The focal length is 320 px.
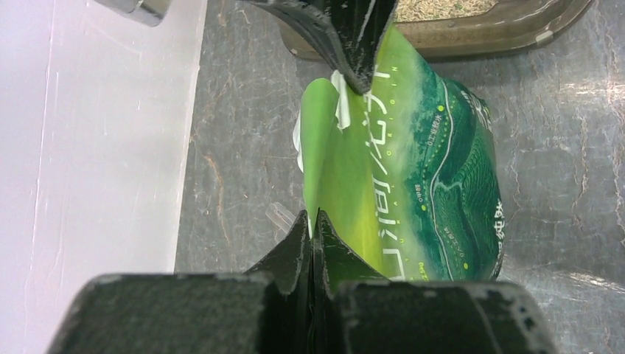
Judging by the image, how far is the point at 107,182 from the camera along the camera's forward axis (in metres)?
0.558

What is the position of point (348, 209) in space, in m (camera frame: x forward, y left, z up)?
(0.182, -0.017, -0.018)

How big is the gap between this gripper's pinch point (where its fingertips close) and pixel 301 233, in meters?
0.037

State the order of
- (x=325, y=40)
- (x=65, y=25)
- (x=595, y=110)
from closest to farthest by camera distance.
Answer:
(x=325, y=40), (x=595, y=110), (x=65, y=25)

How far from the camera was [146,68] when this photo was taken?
578 millimetres

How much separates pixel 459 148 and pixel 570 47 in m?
0.190

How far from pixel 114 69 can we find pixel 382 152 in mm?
527

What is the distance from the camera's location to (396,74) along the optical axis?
24.0 cm

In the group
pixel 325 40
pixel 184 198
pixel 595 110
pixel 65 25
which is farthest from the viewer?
pixel 184 198

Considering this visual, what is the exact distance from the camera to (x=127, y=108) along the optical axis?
1.851 feet

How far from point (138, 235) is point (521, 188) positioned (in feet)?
2.104

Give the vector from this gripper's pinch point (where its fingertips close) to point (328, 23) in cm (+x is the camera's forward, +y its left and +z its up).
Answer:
(1.5, -0.7, 9.9)

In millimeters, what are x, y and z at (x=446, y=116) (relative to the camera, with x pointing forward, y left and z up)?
(255, -103, 49)

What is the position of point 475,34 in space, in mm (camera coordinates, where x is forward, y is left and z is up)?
(300, -150, 137)

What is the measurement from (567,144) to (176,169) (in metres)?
0.647

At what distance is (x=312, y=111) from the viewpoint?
14.6cm

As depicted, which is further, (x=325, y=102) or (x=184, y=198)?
(x=184, y=198)

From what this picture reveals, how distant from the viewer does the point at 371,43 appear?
0.206m

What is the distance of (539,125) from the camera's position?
338mm

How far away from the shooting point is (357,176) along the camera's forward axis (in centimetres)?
19.7

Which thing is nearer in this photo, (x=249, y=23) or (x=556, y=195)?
(x=556, y=195)

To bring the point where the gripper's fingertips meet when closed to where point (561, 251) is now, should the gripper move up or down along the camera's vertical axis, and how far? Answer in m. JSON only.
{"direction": "down", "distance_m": 0.058}

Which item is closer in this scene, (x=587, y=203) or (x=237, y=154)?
(x=587, y=203)

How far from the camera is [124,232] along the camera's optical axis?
59.6 centimetres

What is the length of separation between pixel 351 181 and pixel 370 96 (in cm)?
7.5

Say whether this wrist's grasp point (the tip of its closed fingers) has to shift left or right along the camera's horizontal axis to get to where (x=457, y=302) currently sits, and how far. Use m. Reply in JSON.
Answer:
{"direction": "right", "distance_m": 0.016}

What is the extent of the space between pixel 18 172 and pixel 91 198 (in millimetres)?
104
